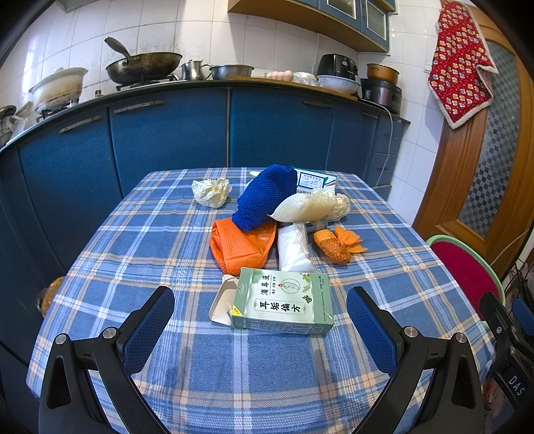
| the white-green box at 314,180–the blue plaid table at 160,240 distance | 27.5 centimetres |
| the white-green box at 314,180 camera range | 36.0 centimetres |
| width of the crumpled white paper | 6.0 centimetres |
| the white wrapper at 294,247–the green medicine box at 284,300 distance | 7.2 centimetres |
| far object the crumpled white paper vs the blue plaid table | the crumpled white paper |
